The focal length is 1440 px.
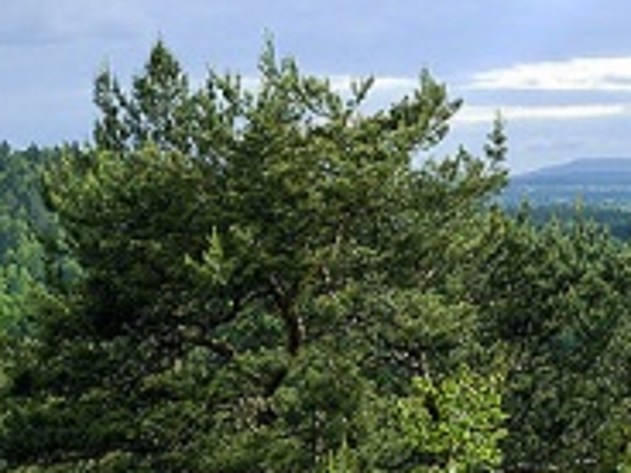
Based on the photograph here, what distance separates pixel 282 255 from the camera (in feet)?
76.5

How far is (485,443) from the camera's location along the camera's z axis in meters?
22.2

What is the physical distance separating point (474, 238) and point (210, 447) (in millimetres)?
6380

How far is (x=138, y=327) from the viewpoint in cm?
2369

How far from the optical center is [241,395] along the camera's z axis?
77.1ft

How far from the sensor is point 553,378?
111ft

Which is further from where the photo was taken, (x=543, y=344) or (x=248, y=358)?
(x=543, y=344)

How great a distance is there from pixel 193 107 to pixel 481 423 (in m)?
7.84

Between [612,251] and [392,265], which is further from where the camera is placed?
[612,251]

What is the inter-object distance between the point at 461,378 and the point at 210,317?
440cm

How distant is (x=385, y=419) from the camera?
24969 mm

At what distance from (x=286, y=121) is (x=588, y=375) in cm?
1309

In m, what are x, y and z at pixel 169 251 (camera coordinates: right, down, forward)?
(-2.34, 0.25, 23.00)

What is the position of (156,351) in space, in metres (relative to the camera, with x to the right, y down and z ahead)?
(-2.67, 1.92, 23.88)

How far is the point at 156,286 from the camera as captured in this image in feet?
76.3

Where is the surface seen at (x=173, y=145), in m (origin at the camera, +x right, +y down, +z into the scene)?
(-2.62, -1.65, 26.40)

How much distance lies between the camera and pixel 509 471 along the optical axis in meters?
32.9

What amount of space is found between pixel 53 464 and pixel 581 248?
1719cm

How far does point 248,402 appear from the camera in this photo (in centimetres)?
2366

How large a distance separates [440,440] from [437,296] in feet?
13.3

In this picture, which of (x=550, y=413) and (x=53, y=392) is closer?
(x=53, y=392)
